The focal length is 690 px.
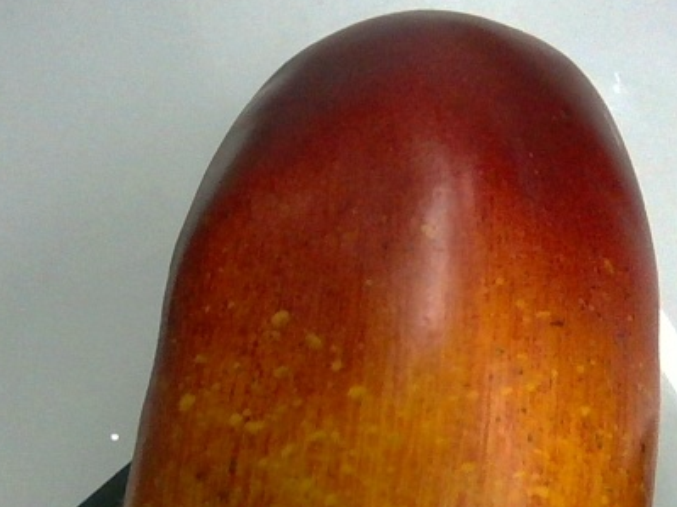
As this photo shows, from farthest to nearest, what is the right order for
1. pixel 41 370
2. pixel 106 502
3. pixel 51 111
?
pixel 51 111
pixel 41 370
pixel 106 502

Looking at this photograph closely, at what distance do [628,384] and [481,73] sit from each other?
3.7cm

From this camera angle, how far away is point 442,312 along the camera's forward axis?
60 millimetres

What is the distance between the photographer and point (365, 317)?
6.0cm

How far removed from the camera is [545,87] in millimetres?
78

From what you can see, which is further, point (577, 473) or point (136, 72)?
point (136, 72)

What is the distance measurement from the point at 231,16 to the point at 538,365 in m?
0.124

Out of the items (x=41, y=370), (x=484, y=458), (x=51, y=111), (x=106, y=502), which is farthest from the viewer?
(x=51, y=111)

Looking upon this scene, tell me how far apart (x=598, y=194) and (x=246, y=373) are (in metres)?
0.041

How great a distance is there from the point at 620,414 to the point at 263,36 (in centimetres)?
12.0

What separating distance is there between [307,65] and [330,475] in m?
0.049

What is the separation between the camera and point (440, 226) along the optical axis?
0.208 feet

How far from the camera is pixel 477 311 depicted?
6.0cm

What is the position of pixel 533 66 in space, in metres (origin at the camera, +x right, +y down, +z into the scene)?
(0.023, -0.022, 0.080)

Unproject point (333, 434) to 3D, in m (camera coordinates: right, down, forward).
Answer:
(0.000, 0.015, 0.057)

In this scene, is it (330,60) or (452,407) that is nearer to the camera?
(452,407)

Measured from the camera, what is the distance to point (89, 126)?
0.493ft

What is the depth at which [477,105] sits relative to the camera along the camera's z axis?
0.234 feet

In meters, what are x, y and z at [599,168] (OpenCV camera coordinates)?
(0.029, -0.009, 0.073)

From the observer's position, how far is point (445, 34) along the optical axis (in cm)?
8.1

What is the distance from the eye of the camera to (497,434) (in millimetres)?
57

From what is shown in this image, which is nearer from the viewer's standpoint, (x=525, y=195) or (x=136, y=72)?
(x=525, y=195)
